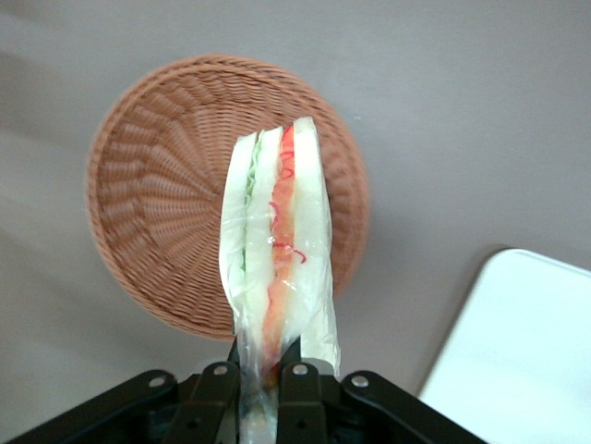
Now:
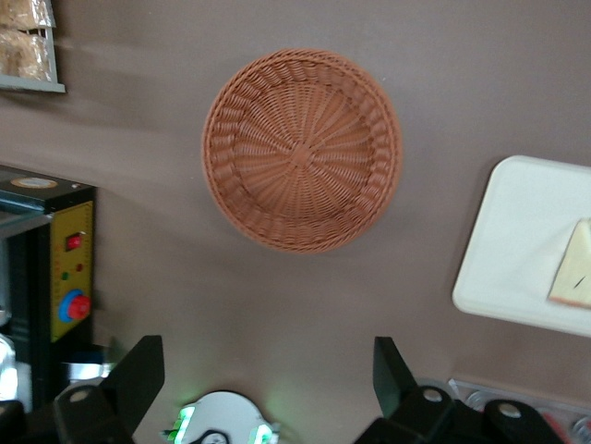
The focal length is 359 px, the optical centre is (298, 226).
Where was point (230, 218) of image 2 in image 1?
[117, 278]
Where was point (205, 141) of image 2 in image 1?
[91, 167]
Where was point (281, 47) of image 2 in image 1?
[219, 51]
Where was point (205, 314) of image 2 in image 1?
[84, 389]
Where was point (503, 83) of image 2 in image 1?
[515, 150]
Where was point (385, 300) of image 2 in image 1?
hidden
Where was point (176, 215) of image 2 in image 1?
[57, 256]
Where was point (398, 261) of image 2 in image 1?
[347, 359]
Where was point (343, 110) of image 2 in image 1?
hidden
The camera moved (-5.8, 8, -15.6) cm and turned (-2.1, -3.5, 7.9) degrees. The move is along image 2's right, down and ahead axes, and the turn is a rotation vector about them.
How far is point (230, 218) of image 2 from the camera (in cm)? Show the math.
Match in image 1: (117, 278)
Lens distortion: small
Without the rotation = (117, 278) rotated by (2.1, 3.5, -7.9) degrees = (152, 285)
Disparity in x = 152 - 230 = -78 px
Pixels from centre = 152 - 298 = -146 px
Depth = (focal length · move right - pixels from centre · move ahead) / disparity = (359 · (-5.8) - (-146) · (-15.6)) / (-78) = (-2082.2 - 2277.6) / (-78) = -4359.8 / (-78) = 55.9 cm
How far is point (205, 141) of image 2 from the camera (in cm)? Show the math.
Match in image 1: (91, 167)
Lens distortion: small
Without the rotation = (91, 167) rotated by (2.1, 3.5, -7.9) degrees = (111, 182)
Disparity in x = 111 - 205 = -94 px
Pixels from centre = 111 - 298 = -187 px
Depth = (focal length · move right - pixels from centre · move ahead) / disparity = (359 · (-5.8) - (-187) · (-15.6)) / (-94) = (-2082.2 - 2917.2) / (-94) = -4999.4 / (-94) = 53.2 cm
